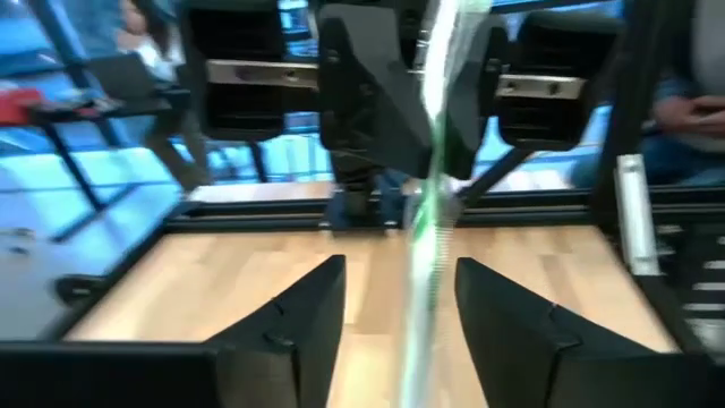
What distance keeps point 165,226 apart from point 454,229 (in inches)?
20.07

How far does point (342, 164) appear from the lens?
52.8cm

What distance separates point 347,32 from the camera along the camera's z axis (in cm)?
13.3

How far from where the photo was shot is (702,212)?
0.505 m

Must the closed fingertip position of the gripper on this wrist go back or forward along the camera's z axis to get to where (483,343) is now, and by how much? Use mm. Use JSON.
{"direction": "back", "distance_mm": 24}

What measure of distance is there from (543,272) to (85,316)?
62.6 centimetres

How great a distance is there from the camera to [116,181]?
3.101 meters

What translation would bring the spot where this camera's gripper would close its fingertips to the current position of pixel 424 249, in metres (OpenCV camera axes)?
(0.008, -0.006, 0.003)

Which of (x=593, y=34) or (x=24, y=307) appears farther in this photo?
(x=24, y=307)

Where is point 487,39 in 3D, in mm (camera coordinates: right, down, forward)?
(47, -66, 142)

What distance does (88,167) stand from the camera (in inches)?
135.94

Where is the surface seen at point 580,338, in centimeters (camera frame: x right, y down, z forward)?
(3.6, 2.2, 6.1)

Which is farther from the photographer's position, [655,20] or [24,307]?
[24,307]

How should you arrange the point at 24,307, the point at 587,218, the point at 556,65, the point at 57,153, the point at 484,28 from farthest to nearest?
the point at 57,153
the point at 24,307
the point at 587,218
the point at 556,65
the point at 484,28

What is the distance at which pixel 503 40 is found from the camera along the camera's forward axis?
0.484ft

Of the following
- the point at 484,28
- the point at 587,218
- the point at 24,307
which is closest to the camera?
the point at 484,28

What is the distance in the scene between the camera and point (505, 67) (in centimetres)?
16.3

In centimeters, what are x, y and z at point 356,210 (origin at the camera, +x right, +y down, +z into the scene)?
(-1.6, 0.4, 59.0)

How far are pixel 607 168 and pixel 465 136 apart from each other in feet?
1.614

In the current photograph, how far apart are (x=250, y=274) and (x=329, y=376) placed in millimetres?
490

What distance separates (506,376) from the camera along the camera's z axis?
0.075m

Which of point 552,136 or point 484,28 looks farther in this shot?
point 552,136

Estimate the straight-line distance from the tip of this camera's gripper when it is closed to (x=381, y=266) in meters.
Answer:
0.418

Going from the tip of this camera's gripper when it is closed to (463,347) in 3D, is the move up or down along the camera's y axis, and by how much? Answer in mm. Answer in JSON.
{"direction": "down", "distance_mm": 132}

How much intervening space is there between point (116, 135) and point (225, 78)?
421.4 centimetres

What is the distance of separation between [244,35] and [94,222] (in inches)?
119.43

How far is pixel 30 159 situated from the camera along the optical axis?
11.390ft
